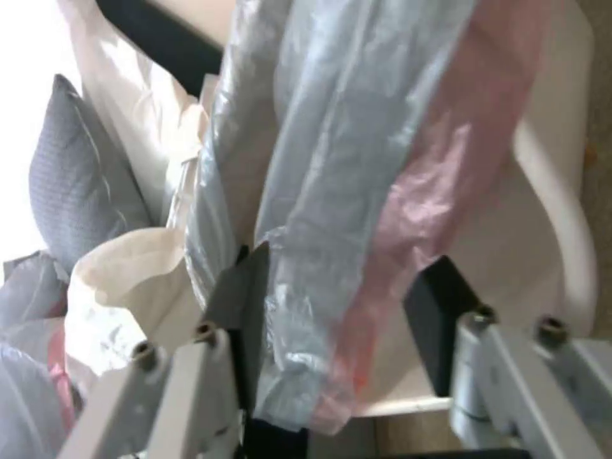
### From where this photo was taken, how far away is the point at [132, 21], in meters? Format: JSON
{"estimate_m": 0.668}

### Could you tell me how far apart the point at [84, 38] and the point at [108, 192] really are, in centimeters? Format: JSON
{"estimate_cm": 24.8}

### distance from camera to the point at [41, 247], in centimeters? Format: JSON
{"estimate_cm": 68.9}

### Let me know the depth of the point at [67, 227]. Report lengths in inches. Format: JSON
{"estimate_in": 23.6}

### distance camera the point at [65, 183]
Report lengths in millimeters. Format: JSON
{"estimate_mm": 582}

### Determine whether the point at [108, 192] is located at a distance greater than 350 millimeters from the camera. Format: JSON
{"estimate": true}

